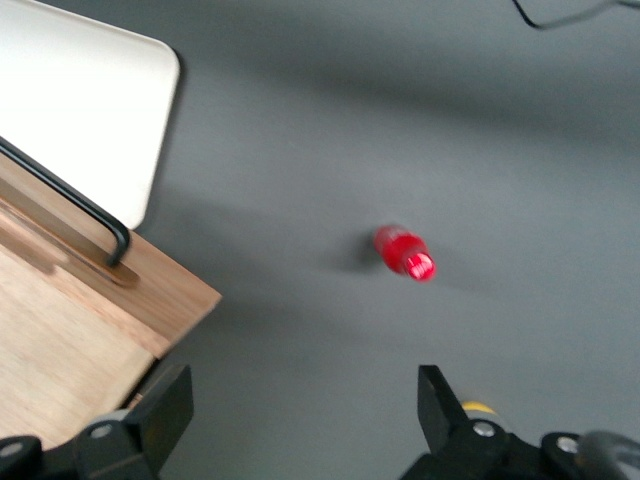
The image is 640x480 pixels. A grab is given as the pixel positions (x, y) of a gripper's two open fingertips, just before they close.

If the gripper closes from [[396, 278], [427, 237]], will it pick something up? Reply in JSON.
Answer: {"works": true}

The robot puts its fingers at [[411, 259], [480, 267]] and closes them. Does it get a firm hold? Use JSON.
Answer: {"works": false, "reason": "finger_hits_object"}

